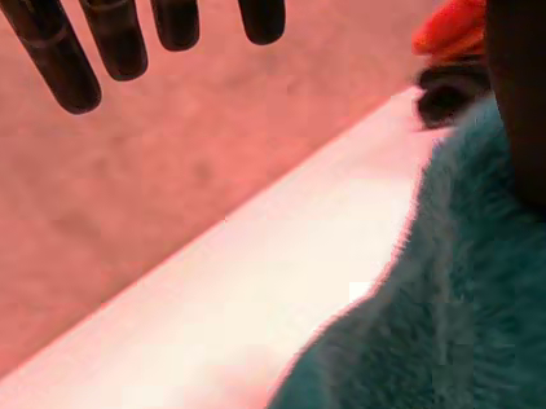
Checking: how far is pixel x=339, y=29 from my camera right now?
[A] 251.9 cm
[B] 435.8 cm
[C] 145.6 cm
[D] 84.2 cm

D

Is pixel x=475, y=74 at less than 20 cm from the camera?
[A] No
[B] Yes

A

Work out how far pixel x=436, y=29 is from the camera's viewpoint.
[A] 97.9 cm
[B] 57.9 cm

B

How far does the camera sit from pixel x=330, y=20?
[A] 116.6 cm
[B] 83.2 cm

B

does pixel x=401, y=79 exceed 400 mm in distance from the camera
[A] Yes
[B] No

A

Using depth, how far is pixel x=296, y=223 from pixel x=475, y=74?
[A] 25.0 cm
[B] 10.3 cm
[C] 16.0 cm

A

